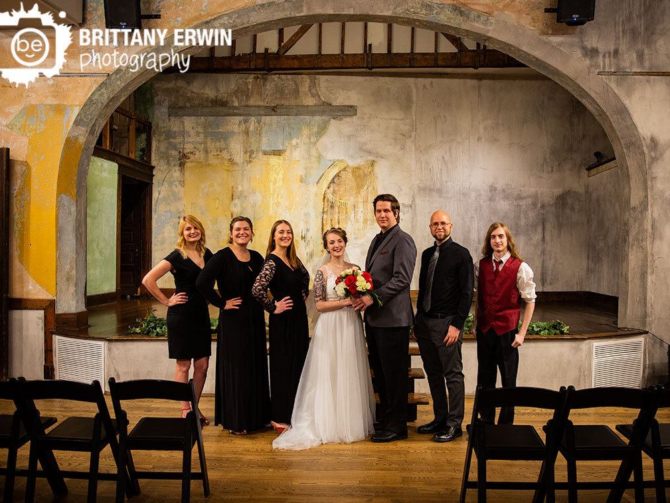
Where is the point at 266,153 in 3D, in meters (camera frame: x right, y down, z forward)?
(-1.46, -2.11, 11.76)

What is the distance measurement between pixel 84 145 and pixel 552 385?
5647mm

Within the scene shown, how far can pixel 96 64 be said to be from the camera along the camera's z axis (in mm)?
5826

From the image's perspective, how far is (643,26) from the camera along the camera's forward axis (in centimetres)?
574

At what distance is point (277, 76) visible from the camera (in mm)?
11712

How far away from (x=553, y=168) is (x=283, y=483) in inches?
403

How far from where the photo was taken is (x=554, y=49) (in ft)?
18.7

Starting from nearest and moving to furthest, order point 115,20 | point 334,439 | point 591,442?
point 591,442 → point 334,439 → point 115,20

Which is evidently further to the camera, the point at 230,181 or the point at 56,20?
the point at 230,181

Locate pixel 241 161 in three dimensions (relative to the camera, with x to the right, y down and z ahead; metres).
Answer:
(-2.01, -1.94, 11.78)

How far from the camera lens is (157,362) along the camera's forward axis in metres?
5.77

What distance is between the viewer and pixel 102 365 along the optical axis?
18.8 feet

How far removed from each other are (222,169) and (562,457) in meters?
9.43

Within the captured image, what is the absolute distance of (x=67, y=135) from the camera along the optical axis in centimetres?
582

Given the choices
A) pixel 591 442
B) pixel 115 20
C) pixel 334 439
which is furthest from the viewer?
pixel 115 20

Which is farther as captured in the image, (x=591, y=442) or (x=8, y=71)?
(x=8, y=71)

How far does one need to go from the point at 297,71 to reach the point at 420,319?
8.63m

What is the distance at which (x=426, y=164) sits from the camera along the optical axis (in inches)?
461

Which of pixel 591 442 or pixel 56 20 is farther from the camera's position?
pixel 56 20

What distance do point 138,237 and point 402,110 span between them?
632 centimetres

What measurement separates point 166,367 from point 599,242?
29.6 ft

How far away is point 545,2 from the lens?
5677mm

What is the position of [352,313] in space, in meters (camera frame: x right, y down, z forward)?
(0.14, 0.48, 4.23)
